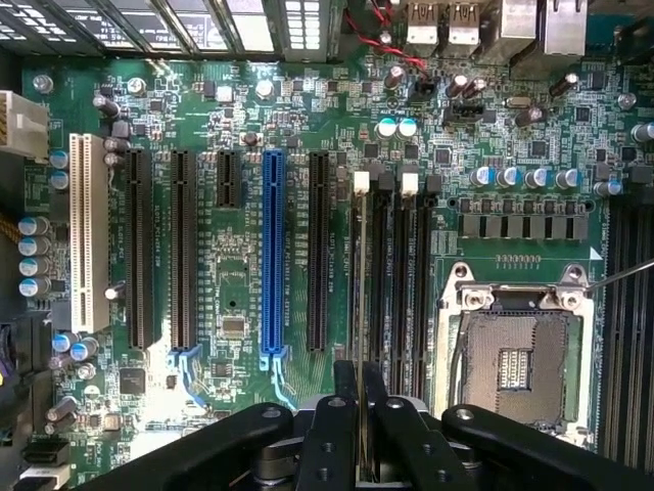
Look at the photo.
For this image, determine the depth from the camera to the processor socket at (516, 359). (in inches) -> 7.6 in
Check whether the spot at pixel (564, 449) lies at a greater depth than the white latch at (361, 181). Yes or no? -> no
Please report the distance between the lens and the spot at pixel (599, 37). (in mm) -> 182 mm
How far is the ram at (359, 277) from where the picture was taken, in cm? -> 18.9 cm
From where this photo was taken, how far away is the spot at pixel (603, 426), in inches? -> 7.7 in
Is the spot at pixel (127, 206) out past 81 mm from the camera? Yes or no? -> yes
